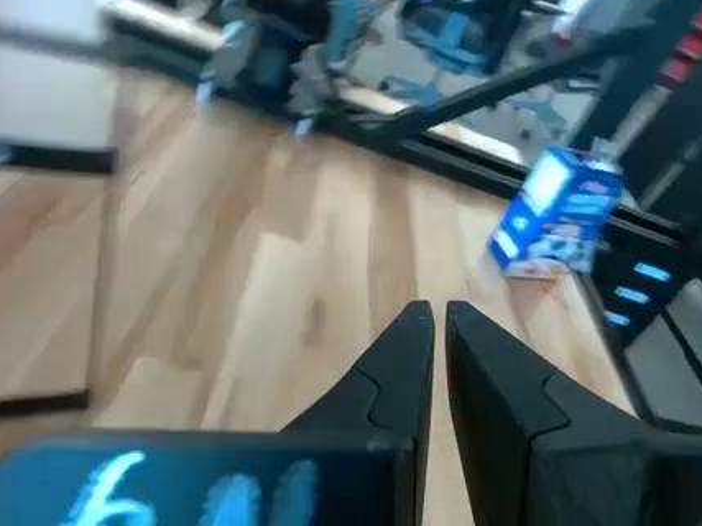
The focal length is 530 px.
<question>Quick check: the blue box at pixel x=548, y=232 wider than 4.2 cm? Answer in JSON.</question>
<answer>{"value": true}</answer>
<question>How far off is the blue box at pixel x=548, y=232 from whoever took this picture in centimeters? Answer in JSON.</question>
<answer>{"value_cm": 48.1}</answer>
